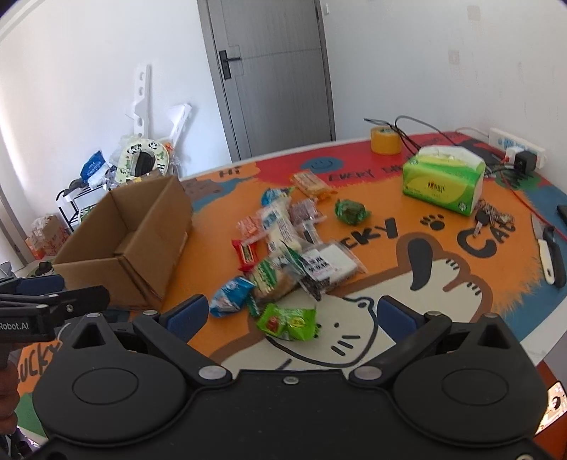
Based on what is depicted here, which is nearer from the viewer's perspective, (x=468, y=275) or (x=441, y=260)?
(x=468, y=275)

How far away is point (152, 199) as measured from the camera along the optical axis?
16.99 inches

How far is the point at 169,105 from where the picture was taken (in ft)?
5.490

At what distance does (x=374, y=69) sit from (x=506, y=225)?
119.9 centimetres

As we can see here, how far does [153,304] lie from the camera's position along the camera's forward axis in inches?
11.62

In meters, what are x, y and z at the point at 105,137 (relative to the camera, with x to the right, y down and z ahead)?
(-1.501, -0.775, 1.654)

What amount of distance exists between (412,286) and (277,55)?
1951mm

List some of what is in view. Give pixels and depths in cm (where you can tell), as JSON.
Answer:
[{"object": "power strip", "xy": [516, 142]}, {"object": "green tissue box", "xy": [443, 179], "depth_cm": 36.1}, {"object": "knife", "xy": [548, 255]}, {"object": "red bar", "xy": [245, 253], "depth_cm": 34.9}, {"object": "green packet", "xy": [287, 320], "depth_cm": 24.7}, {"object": "empty brown cardboard box", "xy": [131, 244], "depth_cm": 26.0}]

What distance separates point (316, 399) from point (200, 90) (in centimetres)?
207.5

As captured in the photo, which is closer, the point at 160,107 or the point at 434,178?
the point at 434,178

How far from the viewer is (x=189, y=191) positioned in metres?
0.580

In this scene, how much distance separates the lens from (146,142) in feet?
4.889

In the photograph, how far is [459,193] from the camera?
1.147 ft

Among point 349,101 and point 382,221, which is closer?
point 382,221

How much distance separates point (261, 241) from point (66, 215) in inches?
96.87

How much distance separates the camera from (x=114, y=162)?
1496 millimetres

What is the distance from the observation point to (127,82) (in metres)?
1.464

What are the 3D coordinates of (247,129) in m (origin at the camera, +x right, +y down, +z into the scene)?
(-0.345, -0.814, 1.942)
